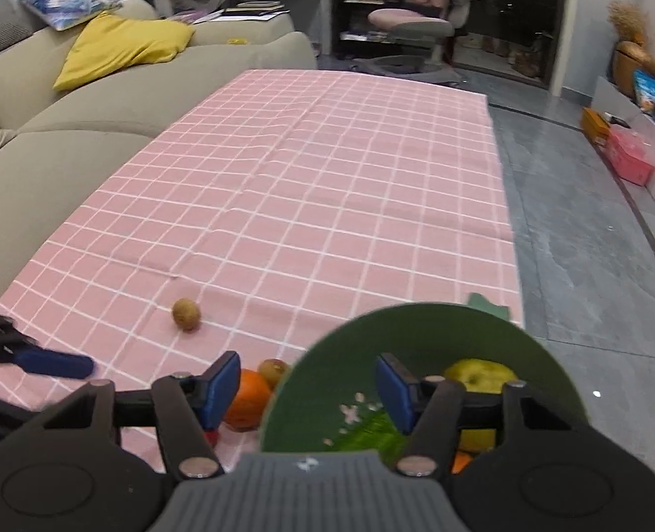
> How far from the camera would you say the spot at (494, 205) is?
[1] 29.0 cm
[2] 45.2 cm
2
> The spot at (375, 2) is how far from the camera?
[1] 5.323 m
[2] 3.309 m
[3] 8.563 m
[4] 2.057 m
4
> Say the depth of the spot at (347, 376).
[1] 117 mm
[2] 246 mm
2
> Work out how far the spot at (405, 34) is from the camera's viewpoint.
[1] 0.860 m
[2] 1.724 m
2
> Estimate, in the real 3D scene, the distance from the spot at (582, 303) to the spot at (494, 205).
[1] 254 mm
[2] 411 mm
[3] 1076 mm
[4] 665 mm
4
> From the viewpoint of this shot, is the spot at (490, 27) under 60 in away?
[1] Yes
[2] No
2
